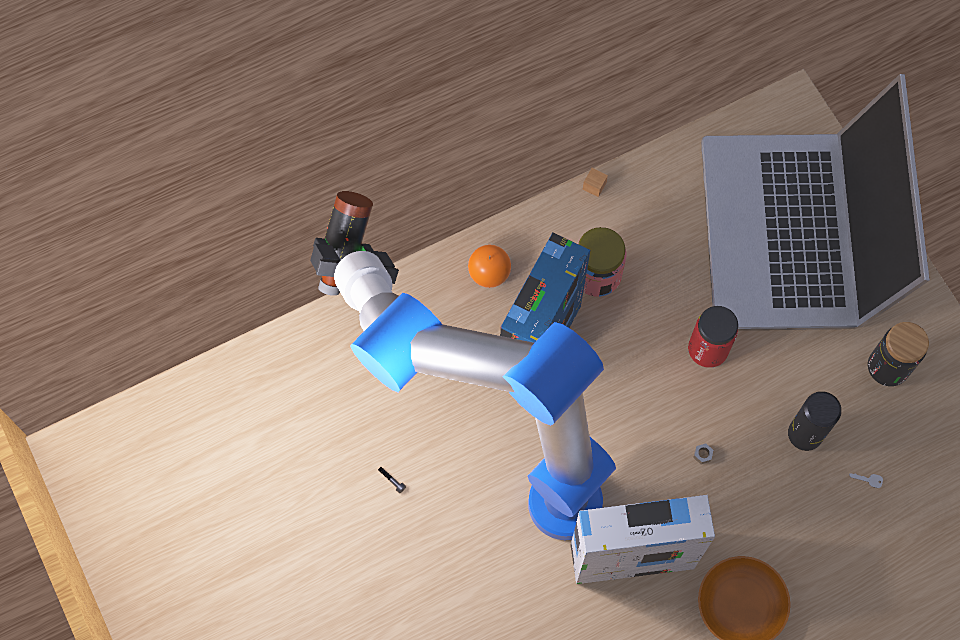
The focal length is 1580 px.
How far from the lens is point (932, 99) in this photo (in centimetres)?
327.9

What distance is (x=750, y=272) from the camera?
242.7 centimetres

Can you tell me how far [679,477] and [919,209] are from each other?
1.704 ft

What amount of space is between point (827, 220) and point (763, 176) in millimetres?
121

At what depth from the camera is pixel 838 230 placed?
96.50 inches

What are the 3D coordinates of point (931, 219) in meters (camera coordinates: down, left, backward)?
(-0.203, -0.913, -3.185)

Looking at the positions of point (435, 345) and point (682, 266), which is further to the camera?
point (682, 266)

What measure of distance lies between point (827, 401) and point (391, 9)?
1526 mm

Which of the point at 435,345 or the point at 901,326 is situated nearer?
the point at 435,345

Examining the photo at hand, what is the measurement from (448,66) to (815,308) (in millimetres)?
1186

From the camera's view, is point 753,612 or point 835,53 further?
point 835,53

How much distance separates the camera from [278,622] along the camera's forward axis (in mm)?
2255

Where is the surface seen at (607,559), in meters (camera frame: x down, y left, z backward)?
(0.323, -0.172, -2.127)

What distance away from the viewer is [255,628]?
225.2cm

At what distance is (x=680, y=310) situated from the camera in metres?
2.419

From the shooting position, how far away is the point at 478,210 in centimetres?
319.2

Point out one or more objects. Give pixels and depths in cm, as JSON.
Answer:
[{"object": "box", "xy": [549, 291], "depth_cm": 218.5}, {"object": "can", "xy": [814, 420], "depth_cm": 221.9}]

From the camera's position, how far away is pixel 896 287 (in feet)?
7.513
